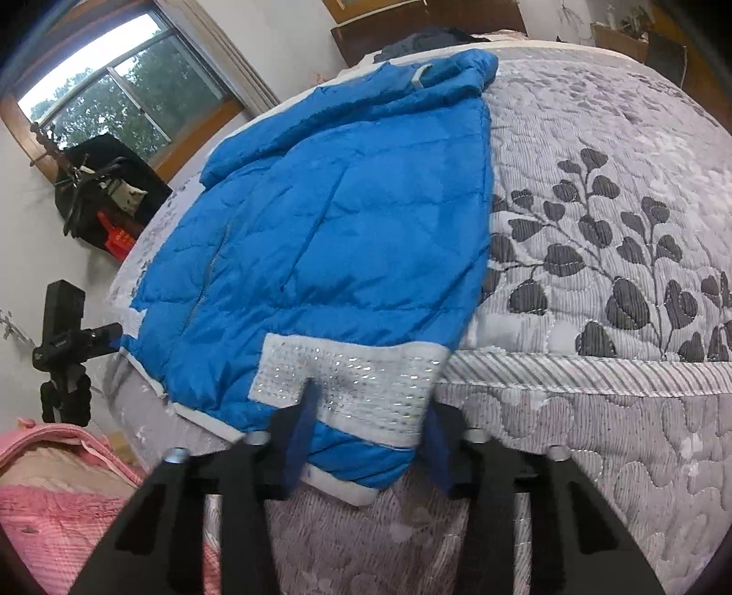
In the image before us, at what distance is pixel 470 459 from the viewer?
0.231 feet

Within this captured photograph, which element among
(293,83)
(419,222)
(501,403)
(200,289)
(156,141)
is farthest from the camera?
(293,83)

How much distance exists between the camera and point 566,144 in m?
0.144

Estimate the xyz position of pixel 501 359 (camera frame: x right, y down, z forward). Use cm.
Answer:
(6.0, 2.1, 11.3)

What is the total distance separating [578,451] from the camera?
78 millimetres

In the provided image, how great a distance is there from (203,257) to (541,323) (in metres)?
0.280

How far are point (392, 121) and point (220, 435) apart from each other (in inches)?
11.22

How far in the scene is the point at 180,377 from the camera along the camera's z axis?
175 millimetres

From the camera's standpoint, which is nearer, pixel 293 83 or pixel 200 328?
pixel 200 328

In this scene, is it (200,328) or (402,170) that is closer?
(402,170)

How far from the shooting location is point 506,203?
0.146 meters

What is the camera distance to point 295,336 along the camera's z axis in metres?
0.140

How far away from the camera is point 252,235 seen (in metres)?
0.207

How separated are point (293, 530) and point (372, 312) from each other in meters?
0.120

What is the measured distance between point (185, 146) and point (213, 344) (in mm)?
1981

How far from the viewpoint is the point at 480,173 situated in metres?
0.137

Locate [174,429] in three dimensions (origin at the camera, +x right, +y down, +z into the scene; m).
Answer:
(-0.161, 0.098, 0.180)
